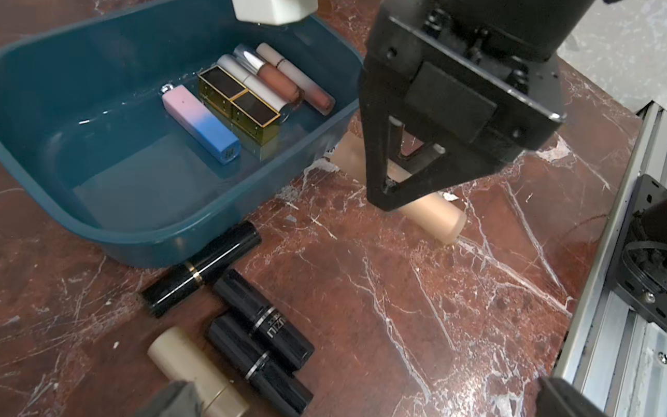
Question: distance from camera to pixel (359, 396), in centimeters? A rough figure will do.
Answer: Maybe 24 cm.

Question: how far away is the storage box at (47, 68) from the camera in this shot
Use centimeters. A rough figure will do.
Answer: Estimated at 25 cm.

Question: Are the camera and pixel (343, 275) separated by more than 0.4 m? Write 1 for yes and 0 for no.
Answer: 0

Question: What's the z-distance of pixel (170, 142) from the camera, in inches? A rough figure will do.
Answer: Looks like 12 in.

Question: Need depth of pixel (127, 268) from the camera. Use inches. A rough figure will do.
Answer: Its depth is about 10 in.

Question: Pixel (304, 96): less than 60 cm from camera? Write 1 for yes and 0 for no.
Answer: 1

